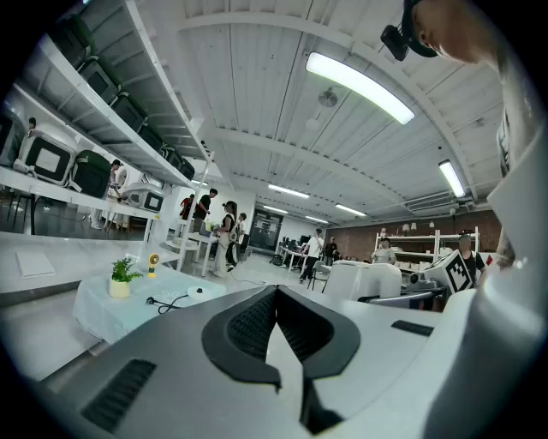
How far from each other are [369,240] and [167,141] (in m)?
6.405

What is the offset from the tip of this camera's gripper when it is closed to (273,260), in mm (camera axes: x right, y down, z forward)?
(-43, 1624, 5011)

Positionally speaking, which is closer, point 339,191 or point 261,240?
point 339,191

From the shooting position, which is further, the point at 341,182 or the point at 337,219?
the point at 337,219

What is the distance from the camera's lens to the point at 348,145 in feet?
6.520

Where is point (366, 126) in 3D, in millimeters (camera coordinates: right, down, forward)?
(1407, -1427, 1475)

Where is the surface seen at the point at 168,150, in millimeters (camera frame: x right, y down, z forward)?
(-975, -633, 901)

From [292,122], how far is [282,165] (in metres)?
1.423

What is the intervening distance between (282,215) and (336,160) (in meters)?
3.134

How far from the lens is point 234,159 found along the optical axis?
3363 mm

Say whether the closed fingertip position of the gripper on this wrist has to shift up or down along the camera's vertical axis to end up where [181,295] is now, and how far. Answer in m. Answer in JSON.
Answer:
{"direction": "down", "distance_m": 0.372}

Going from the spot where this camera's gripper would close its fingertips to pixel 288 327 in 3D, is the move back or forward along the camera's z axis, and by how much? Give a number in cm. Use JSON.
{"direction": "back", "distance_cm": 2.8}

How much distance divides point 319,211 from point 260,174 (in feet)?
9.222

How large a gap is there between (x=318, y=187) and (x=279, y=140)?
208.9 cm

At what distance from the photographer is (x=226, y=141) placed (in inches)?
103.51

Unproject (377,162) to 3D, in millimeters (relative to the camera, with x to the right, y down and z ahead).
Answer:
(2097, -1161, 2095)

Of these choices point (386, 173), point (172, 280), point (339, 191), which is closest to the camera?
point (172, 280)

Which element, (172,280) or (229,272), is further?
(229,272)

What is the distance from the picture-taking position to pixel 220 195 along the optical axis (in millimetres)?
4878

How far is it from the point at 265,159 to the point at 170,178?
7.879 feet

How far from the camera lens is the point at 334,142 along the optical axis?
2.039 metres

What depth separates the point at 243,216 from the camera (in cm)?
368.3

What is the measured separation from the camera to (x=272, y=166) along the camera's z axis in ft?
11.087

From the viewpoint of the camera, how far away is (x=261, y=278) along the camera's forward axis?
3.186m

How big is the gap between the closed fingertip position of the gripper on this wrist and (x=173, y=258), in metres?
1.653

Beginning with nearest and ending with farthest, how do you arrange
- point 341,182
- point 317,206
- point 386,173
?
point 386,173 → point 341,182 → point 317,206

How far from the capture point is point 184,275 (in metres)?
0.815
